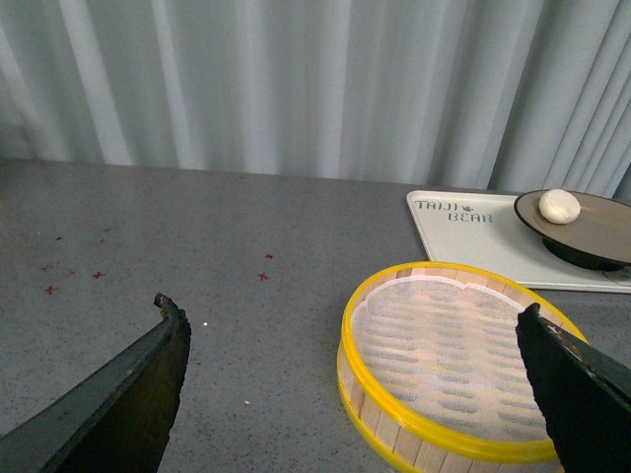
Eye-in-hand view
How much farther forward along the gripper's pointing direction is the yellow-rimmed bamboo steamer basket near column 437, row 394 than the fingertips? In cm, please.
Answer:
It's 14.9 centimeters.
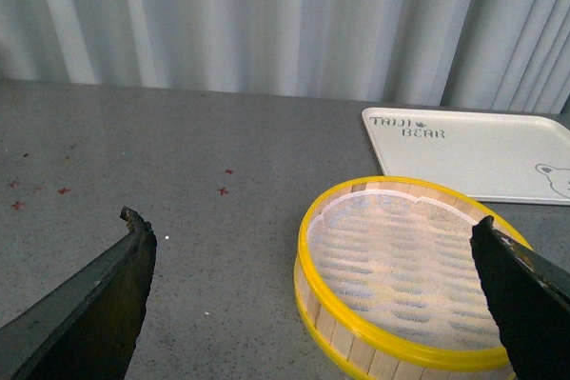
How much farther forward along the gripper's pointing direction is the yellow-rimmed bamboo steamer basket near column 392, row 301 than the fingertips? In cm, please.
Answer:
It's 15.1 centimeters.
